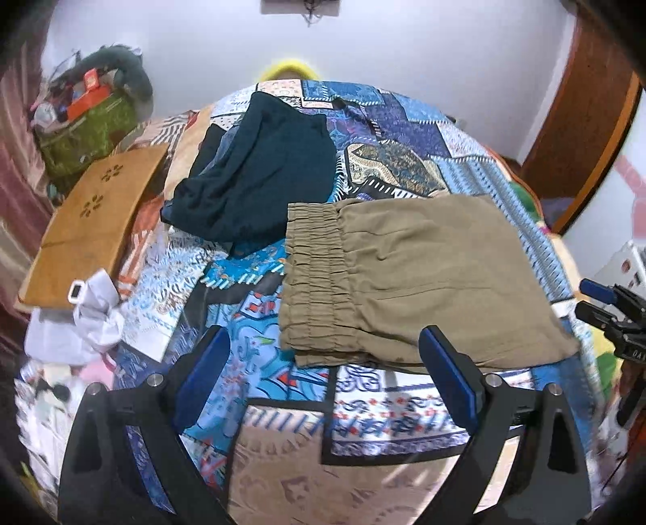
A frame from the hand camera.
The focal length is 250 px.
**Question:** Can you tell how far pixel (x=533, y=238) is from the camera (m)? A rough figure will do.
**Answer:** 0.34 m

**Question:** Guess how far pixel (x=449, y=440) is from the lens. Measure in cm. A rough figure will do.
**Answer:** 11 cm

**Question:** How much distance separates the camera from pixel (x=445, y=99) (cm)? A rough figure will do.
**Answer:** 131 cm

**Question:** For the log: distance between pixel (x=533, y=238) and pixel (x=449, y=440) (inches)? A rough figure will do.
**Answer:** 16 in

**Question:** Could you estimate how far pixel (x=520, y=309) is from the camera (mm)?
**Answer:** 178 mm

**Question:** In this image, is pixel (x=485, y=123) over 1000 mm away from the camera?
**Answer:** yep

